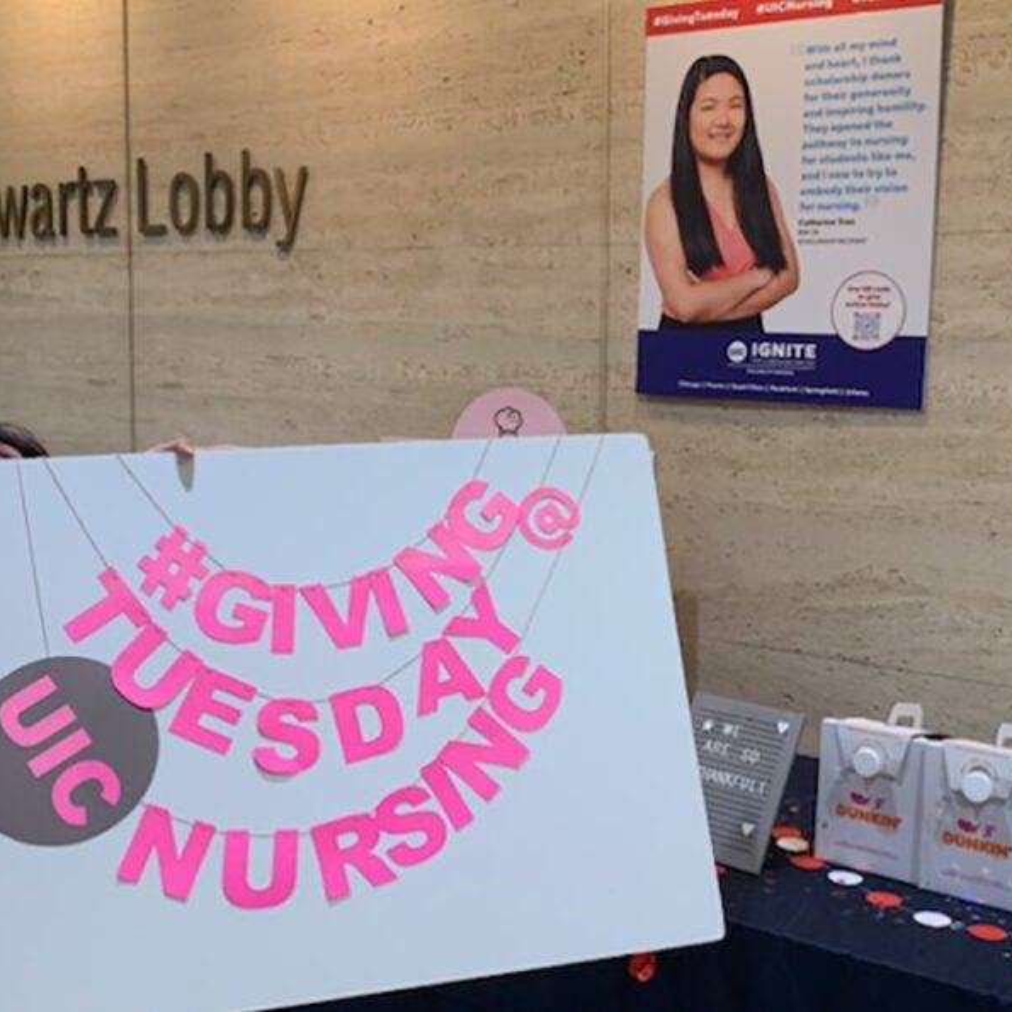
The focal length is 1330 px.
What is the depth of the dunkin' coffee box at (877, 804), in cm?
208.0
